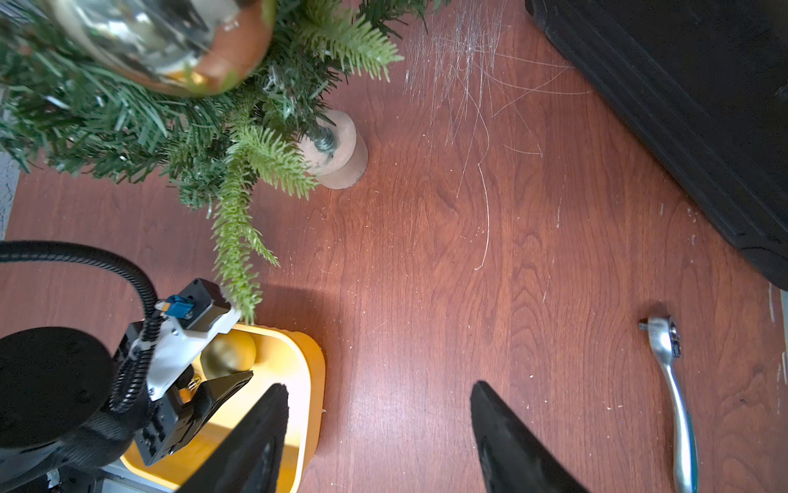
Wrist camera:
Operator: how far should the hand go to the side and up or down to be in front of the black tool case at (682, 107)
Measure in cm.
Robot: 23.3 to the right and 7.9 up
Operator: Give me the range from the camera to the black tool case. Measure in cm. Just the number.
Robot: 21.5
Operator: how far left-right is the matte gold ball relative to the hand
Measure in cm.
Robot: 18.1 to the left
Operator: Current distance from fingertips to the metal ratchet handle in cm? Just the number.
Robot: 29.6
